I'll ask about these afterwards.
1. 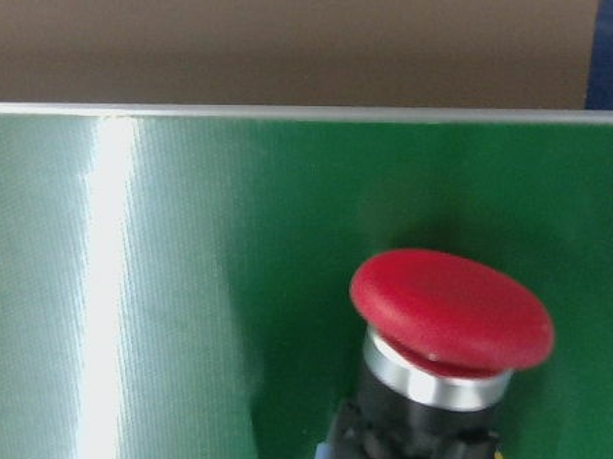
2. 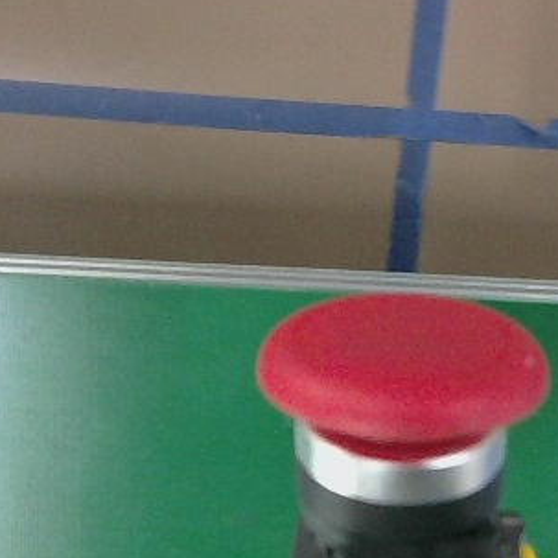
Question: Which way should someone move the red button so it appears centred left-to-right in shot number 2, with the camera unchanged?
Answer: Left.

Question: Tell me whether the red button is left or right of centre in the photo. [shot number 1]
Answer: Right.

